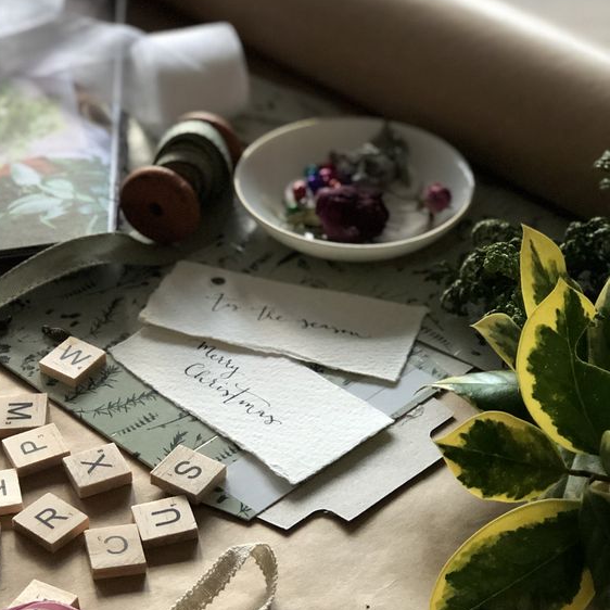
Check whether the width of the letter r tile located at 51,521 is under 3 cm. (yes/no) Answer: Yes.
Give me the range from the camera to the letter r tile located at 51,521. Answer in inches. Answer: 19.4 in.
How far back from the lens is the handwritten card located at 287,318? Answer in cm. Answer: 56.3 cm.
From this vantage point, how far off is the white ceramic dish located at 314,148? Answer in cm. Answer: 62.7 cm.
